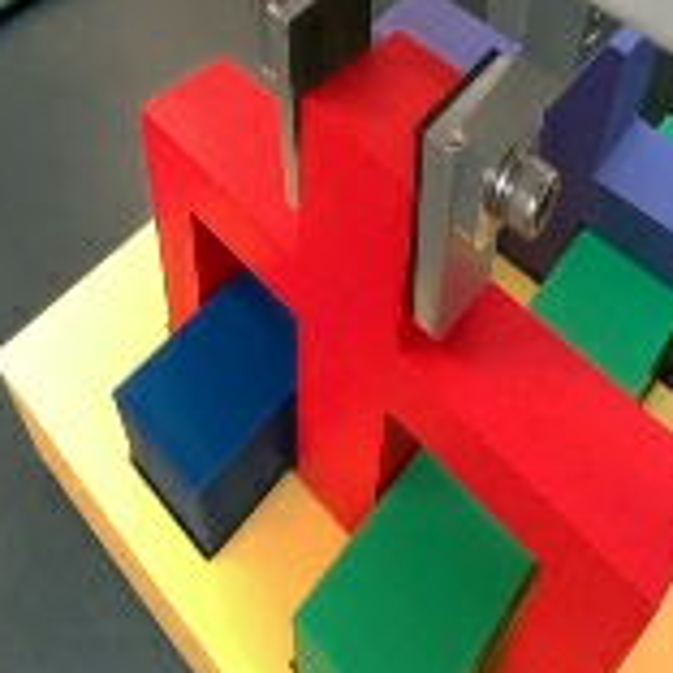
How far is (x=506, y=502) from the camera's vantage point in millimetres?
141

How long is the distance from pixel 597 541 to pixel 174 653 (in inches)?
6.36

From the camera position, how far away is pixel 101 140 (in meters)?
0.368

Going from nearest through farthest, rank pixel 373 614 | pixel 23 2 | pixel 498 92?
pixel 498 92 < pixel 373 614 < pixel 23 2

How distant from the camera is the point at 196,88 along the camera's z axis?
19.7 centimetres

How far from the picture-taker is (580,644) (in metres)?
0.142

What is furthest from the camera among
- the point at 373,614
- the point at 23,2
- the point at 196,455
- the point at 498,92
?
the point at 23,2

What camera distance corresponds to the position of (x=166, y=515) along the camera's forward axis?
201mm

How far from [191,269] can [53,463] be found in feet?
0.288

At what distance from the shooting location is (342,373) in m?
0.169

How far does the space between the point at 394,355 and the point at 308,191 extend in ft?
0.109

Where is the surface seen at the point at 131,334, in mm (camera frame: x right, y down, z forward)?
(-71, 0, 235)

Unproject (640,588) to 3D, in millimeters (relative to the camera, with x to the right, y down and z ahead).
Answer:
(57, 35, 123)

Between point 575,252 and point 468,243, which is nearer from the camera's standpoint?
point 468,243

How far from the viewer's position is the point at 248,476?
19.0 centimetres

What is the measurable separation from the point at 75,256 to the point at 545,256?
0.218m

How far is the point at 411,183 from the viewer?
12.6 centimetres

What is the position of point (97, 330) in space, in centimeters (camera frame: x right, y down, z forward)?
(-8.3, -0.1, 23.5)

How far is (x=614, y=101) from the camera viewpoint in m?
0.197

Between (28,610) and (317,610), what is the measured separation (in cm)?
13.9

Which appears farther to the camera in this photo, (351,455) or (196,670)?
(196,670)

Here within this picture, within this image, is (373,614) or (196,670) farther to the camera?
(196,670)

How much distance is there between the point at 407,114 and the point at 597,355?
94 mm
